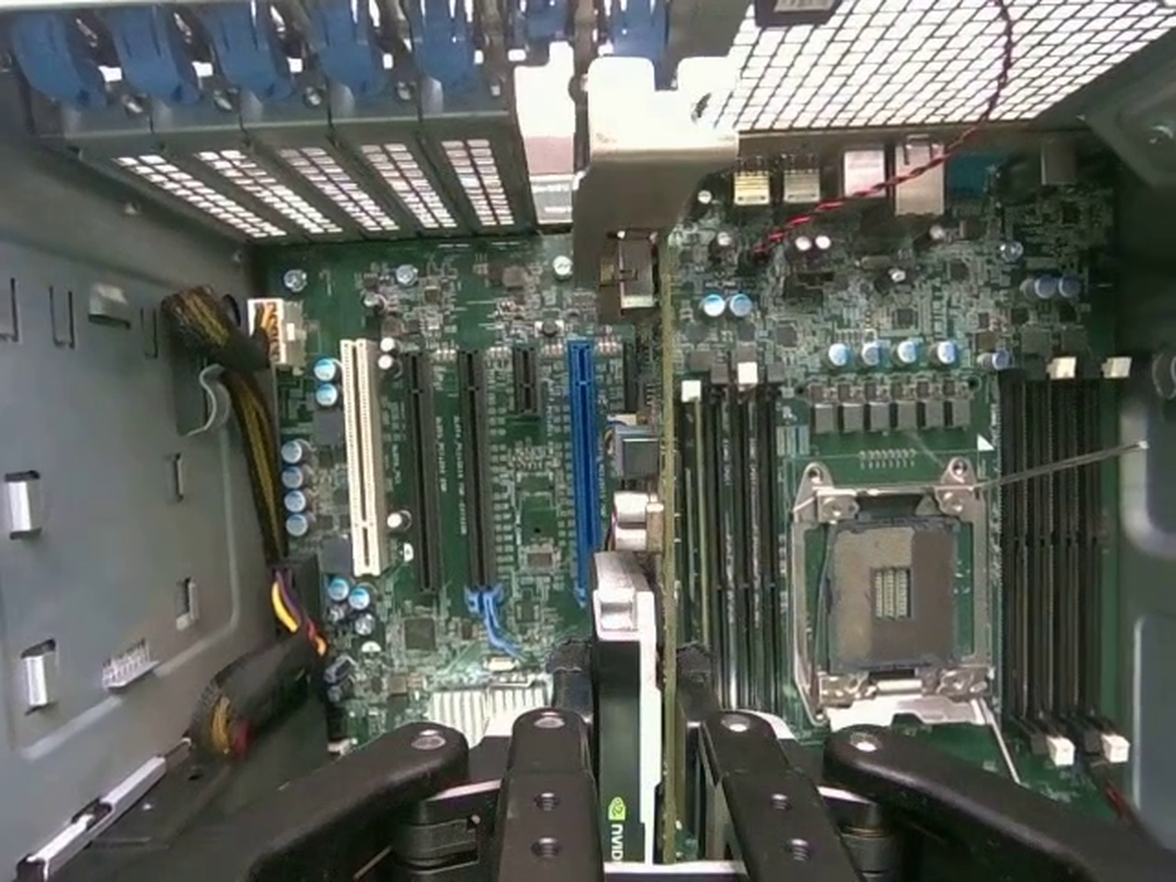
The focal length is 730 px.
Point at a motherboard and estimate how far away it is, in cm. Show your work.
Location: (875, 362)
Opposite edges: (284, 480), (1113, 484)
Size in pixels = sqrt((1113 - 284)^2 + (484 - 480)^2) = 829 px
Actual size ≈ 31.5 cm
Distance from the camera = focal length * actual size / size in pixels = 730 * 31.5 / 829 = 27.7 cm
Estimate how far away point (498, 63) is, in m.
0.16
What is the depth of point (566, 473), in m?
0.27
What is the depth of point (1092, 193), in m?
0.27
